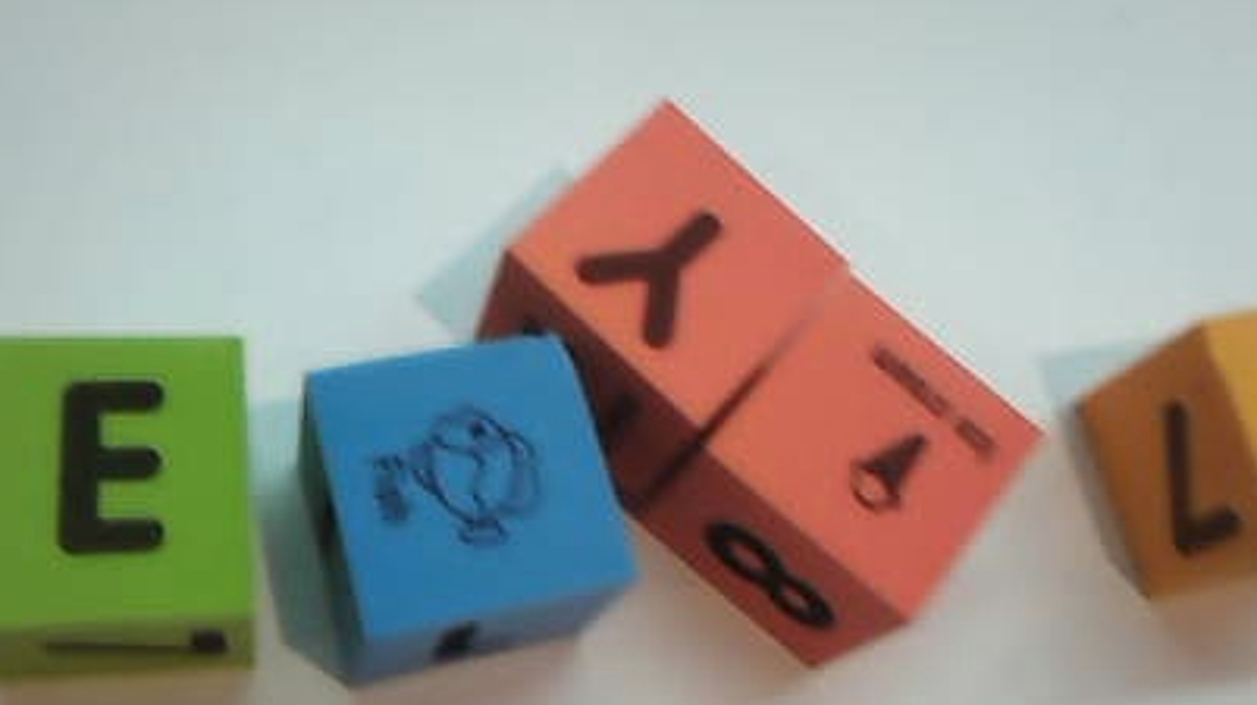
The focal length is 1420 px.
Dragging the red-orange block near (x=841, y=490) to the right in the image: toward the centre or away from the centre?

away from the centre

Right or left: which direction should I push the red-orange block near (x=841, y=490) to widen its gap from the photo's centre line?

right

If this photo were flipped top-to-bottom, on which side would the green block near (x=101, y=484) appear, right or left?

left

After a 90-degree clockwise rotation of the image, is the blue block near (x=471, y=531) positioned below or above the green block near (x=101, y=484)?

below

